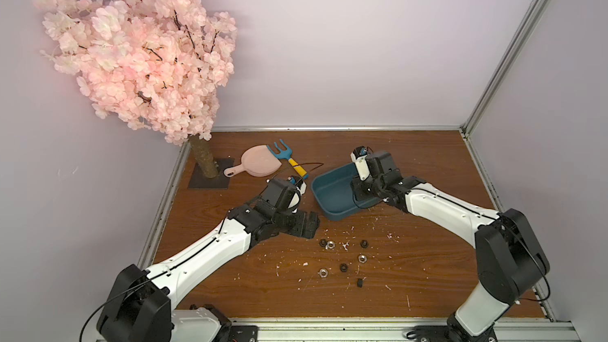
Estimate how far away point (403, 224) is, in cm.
95.6
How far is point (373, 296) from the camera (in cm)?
82.6
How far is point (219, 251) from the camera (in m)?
0.512
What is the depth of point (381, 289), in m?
0.833
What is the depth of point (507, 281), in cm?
45.7
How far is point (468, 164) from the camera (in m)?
1.140
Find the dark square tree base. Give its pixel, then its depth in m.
(221, 180), 1.073 m
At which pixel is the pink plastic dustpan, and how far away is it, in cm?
(257, 161), 113.5 cm
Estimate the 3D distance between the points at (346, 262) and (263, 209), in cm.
37.5
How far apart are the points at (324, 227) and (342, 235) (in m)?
0.063
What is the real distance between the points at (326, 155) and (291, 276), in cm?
46.8
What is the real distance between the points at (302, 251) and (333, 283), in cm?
13.0
